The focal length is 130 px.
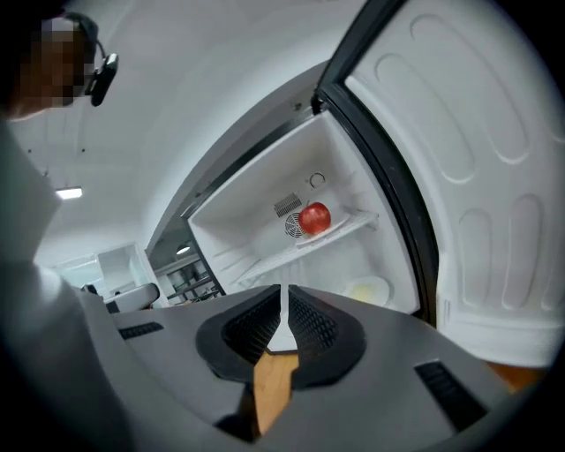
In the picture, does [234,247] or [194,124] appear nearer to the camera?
[234,247]

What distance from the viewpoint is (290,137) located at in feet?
0.657

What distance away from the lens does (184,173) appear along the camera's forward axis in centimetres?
131.9

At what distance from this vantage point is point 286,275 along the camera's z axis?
0.463 m

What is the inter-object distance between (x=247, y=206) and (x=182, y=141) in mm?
1749

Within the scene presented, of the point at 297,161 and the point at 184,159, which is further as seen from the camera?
the point at 184,159

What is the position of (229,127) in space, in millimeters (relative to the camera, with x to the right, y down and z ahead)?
(-499, -889, 1041)

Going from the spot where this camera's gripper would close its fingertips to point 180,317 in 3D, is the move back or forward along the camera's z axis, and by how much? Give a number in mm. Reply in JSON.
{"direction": "back", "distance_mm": 59}

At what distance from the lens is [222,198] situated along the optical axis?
275mm

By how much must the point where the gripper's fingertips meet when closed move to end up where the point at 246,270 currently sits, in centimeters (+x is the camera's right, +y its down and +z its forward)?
(-10.1, 8.8, 26.7)

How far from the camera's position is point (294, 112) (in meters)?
2.246

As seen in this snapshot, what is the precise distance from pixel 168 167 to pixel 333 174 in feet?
7.086

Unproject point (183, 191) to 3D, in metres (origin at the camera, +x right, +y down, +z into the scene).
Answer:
(-1.323, -0.419, 1.496)

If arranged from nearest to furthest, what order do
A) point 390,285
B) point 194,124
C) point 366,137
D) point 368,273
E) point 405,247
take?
point 366,137
point 405,247
point 390,285
point 368,273
point 194,124

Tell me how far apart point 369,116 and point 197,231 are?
0.382 m

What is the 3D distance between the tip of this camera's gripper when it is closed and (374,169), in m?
0.189

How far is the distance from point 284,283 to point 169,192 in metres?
1.971

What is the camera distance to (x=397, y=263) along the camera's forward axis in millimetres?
203

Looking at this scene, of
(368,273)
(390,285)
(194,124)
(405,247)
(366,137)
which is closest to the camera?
(366,137)

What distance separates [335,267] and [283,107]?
2.790m

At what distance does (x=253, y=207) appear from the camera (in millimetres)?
446

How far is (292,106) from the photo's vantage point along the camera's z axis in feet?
6.755

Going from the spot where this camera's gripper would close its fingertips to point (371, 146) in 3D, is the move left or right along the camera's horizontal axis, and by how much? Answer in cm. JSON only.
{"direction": "right", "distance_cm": 10.9}

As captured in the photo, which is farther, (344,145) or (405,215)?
(344,145)

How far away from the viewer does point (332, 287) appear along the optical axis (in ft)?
1.359

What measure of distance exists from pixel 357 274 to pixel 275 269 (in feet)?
0.928

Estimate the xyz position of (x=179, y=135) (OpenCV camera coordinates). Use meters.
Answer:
(-1.354, -1.140, 1.293)
